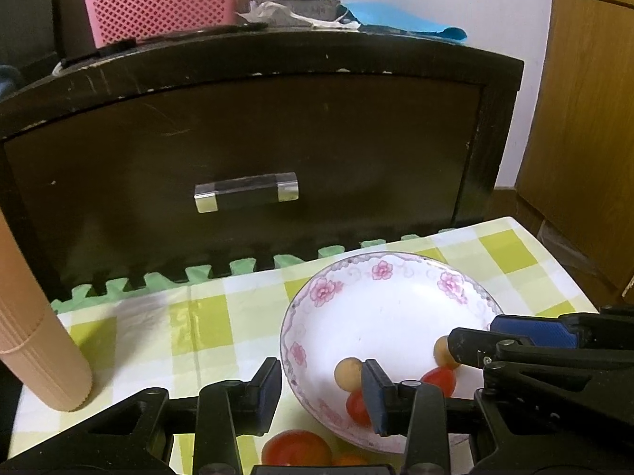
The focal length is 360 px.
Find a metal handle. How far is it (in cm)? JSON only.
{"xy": [238, 193], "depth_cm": 29.0}
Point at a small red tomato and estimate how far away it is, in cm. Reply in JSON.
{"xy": [352, 407], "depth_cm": 22.4}
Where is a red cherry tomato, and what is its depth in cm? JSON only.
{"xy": [294, 447], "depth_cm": 19.7}
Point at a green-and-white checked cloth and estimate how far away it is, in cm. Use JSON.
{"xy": [191, 336], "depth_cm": 29.2}
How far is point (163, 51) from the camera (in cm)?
20.3
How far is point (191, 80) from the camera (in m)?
0.226
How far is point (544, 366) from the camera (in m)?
0.094
